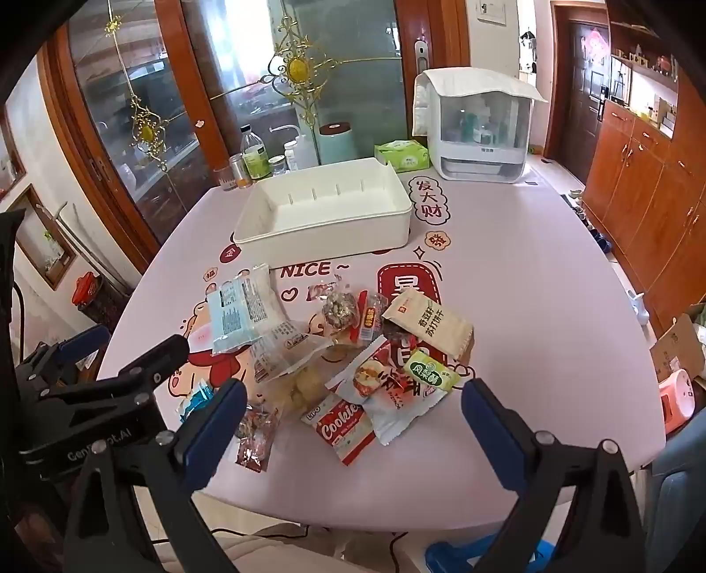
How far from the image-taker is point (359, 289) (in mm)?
437

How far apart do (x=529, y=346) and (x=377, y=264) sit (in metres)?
0.288

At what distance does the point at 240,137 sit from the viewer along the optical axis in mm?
719

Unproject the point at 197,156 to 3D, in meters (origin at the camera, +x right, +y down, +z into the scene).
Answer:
(-0.595, -0.563, 0.791)

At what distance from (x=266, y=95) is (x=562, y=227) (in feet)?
2.920

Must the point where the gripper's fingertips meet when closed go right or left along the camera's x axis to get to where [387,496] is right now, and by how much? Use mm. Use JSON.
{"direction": "right", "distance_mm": 37}

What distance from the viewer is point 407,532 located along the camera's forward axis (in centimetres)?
22.0

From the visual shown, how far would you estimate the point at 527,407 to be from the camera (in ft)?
0.920

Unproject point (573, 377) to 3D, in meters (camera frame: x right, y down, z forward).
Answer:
(0.322, 0.108, 0.287)

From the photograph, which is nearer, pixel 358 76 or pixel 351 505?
pixel 351 505

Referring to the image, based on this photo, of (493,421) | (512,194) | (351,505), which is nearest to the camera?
(493,421)

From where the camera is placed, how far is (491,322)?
0.366 meters

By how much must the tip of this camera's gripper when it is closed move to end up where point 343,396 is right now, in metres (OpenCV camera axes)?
(-0.014, 0.073, 0.174)

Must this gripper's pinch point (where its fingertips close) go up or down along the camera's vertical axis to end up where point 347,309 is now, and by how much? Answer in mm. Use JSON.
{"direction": "up", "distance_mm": 29}

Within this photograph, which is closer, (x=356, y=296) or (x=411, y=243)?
(x=356, y=296)

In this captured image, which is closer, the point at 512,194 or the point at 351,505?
the point at 351,505

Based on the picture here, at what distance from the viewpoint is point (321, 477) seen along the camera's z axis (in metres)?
0.271

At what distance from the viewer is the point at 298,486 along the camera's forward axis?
0.266 m

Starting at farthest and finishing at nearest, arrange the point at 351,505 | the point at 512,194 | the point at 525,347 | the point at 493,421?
the point at 512,194, the point at 525,347, the point at 351,505, the point at 493,421

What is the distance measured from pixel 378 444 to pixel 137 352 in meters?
0.506

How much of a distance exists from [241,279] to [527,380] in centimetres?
48.4

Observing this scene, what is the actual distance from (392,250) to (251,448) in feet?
1.296

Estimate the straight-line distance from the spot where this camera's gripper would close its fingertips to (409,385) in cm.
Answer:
16.7

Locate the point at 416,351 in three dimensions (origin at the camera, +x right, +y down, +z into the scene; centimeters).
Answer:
(8.1, 6.3, 33.9)

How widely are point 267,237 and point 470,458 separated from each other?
441 mm

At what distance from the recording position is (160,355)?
11.4 cm

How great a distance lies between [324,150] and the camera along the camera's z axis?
67.0 cm
